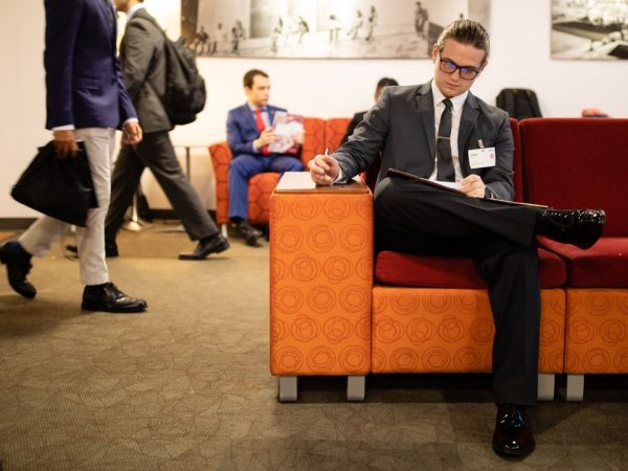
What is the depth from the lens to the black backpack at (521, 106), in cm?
614.1
